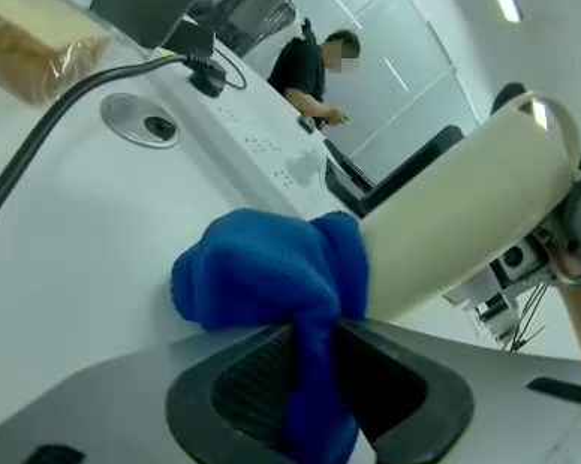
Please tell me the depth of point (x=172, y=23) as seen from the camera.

approx. 0.170 m

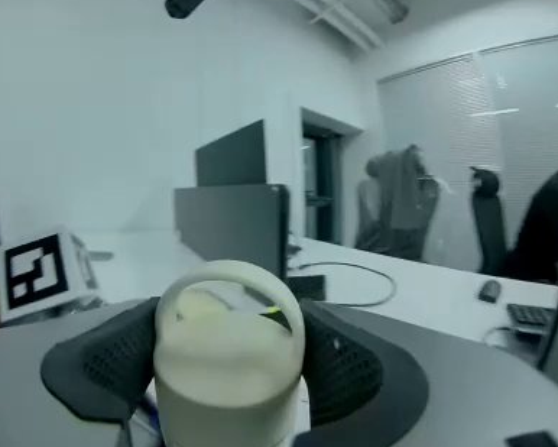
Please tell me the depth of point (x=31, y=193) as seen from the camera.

approx. 0.681 m

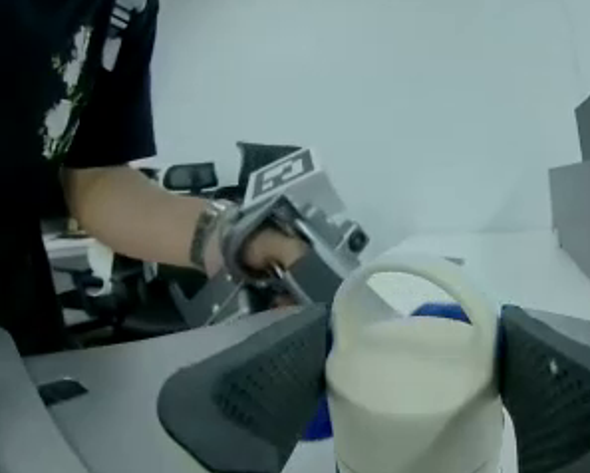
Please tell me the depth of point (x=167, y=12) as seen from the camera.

approx. 2.360 m

